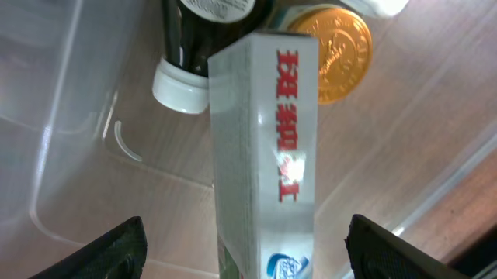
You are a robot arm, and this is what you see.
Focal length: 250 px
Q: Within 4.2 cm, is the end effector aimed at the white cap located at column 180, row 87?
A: no
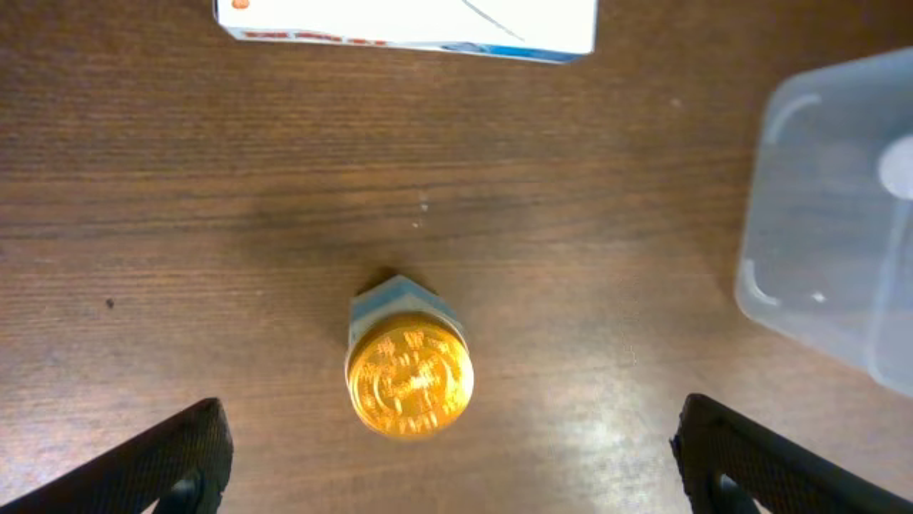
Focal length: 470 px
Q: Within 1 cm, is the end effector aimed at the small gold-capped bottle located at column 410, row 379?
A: no
